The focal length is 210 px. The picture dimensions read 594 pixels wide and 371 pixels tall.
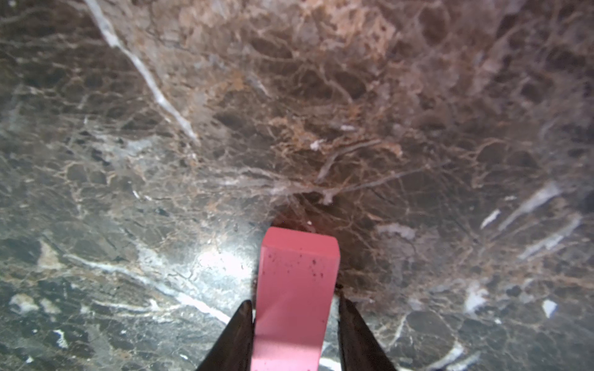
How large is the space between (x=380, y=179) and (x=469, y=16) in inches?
2.09

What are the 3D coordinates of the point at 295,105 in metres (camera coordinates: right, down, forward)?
(0.001, -0.028, 0.074)

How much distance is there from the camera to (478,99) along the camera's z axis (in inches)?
2.74

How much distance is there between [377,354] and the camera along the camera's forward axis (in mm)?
65

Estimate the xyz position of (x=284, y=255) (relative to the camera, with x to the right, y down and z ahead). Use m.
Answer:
(-0.003, 0.021, 0.073)

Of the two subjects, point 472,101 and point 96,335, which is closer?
point 472,101

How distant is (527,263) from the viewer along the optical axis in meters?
0.08

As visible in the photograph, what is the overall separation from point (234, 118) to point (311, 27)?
3.8 cm

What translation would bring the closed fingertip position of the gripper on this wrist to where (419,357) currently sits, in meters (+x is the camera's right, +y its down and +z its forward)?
(0.059, 0.023, 0.004)

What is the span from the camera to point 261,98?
7.5 cm

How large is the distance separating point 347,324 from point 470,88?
88 mm

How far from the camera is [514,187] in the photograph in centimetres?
7.6

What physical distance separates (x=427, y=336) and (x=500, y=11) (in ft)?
0.39

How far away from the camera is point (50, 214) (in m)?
0.09

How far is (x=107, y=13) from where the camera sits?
0.234 feet

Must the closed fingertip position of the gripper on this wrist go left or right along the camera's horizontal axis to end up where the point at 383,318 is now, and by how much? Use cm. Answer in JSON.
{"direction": "right", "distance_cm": 4.0}

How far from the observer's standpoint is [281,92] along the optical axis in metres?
0.07

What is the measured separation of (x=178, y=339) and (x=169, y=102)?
0.351 feet

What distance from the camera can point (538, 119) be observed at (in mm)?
70

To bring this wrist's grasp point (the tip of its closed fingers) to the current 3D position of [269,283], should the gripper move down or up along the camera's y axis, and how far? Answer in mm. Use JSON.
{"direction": "up", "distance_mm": 19}

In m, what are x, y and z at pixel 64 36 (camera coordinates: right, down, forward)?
(-0.081, -0.051, 0.074)

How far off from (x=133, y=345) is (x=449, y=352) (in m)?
0.16

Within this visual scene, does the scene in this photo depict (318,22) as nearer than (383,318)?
Yes

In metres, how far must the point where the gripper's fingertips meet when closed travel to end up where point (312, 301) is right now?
0.02
